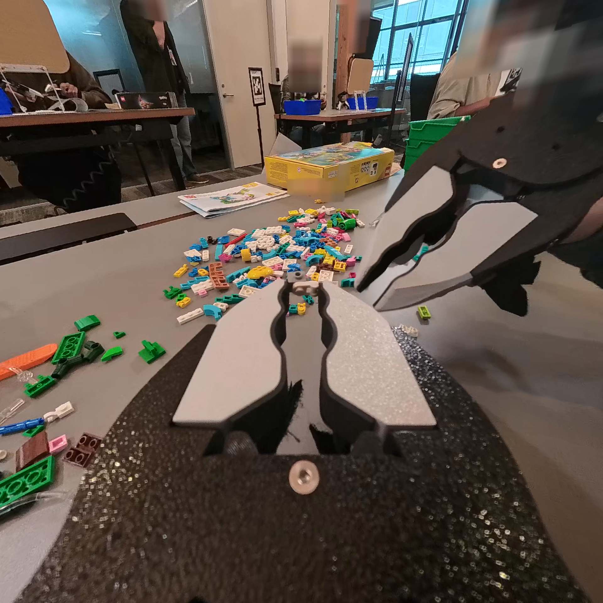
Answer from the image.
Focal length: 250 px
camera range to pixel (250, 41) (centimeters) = 336
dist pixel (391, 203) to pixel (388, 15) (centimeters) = 701
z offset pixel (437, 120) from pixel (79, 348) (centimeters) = 27
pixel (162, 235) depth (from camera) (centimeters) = 41
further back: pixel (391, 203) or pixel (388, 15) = pixel (388, 15)
